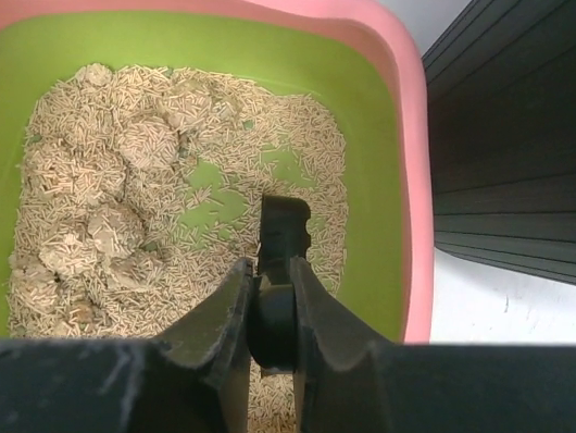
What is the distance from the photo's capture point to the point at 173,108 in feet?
0.958

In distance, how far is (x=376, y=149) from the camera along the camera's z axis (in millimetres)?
280

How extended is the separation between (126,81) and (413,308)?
0.805ft

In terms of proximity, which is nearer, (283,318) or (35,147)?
(283,318)

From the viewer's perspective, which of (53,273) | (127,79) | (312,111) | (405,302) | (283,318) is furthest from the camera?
(312,111)

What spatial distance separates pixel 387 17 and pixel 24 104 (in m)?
0.241

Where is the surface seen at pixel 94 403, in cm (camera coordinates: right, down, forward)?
(-1.5, 1.4, 3.1)

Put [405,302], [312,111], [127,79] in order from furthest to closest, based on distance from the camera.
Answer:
1. [312,111]
2. [127,79]
3. [405,302]

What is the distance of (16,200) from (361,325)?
281 mm

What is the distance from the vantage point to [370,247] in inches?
11.55

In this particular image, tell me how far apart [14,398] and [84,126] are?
0.962 ft

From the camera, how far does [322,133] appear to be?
329 millimetres

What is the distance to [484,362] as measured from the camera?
0.034 m

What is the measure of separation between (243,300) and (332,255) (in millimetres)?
228

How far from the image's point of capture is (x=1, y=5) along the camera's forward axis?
18.5cm

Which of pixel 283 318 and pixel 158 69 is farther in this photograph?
pixel 158 69

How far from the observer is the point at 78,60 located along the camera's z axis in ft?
0.922

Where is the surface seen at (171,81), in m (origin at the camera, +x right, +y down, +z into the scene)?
(-0.086, -0.099, 0.308)

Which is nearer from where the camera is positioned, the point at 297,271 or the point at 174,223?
the point at 297,271

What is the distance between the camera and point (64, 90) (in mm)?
291

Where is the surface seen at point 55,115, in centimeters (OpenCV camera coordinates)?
(-16.1, -7.0, 28.8)

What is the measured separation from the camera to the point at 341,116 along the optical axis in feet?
1.053

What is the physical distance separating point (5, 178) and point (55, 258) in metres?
0.065
